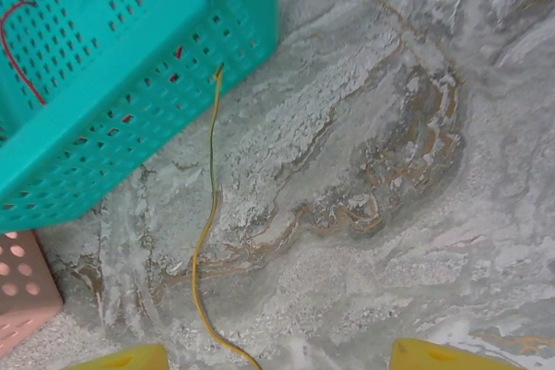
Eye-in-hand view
Q: Would the pink basket at pixel <20, 299> need to be nudged right or left to be horizontally centred in the image?
A: right
Q: Where is the pink basket at pixel <20, 299> relative to the teal basket at pixel <121, 69> in the image, left or right?
A: left
Q: in the photo, does the pink basket at pixel <20, 299> have to go down or up to get to the teal basket at pixel <121, 69>?
A: up
Q: Destination is the teal basket at pixel <121, 69>. Moving the pink basket at pixel <20, 299> there: closer to the camera or farther from the camera?
A: closer
